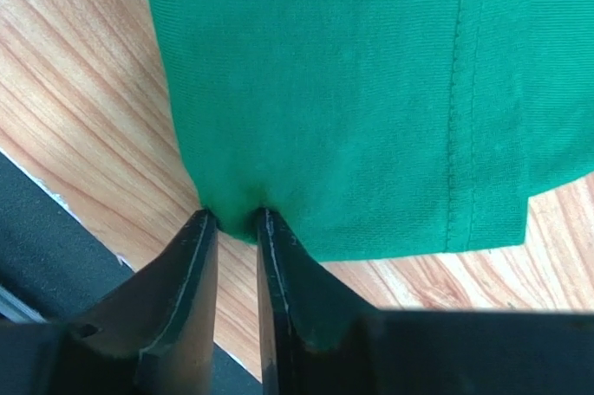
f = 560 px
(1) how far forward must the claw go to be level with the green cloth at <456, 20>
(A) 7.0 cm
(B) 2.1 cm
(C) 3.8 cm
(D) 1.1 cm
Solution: C
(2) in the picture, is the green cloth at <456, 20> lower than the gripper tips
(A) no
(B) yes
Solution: A
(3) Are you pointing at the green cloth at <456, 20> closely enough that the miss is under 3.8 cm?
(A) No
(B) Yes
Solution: A
